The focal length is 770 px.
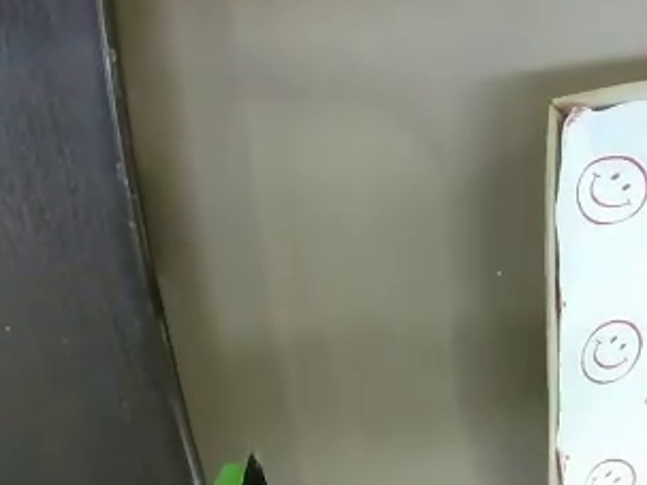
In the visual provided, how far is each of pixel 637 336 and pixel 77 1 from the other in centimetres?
16.5

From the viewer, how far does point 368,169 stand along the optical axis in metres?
0.185

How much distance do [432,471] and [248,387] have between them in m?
0.056

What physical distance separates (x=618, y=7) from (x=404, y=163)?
2.48 inches

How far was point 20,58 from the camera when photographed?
7.21 inches

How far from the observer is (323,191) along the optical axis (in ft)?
0.615

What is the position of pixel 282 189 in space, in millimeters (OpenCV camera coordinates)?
(-10, -13, 189)

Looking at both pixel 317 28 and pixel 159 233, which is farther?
pixel 159 233

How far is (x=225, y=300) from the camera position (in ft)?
0.656

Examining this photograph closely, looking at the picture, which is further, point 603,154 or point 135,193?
point 135,193

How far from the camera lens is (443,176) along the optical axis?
7.19 inches

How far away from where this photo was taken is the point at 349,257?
0.192m

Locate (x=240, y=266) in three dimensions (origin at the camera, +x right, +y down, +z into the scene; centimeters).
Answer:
(-2.1, 0.6, 19.6)

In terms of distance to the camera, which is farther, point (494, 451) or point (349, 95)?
point (494, 451)

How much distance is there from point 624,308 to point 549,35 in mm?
72

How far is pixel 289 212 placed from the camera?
0.190 metres

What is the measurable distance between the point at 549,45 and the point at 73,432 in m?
0.168

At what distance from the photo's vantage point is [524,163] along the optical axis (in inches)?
7.06

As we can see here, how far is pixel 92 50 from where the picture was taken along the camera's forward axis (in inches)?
7.11

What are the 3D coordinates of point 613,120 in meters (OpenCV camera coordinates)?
(0.067, -0.028, 0.168)

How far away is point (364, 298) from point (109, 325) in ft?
0.225
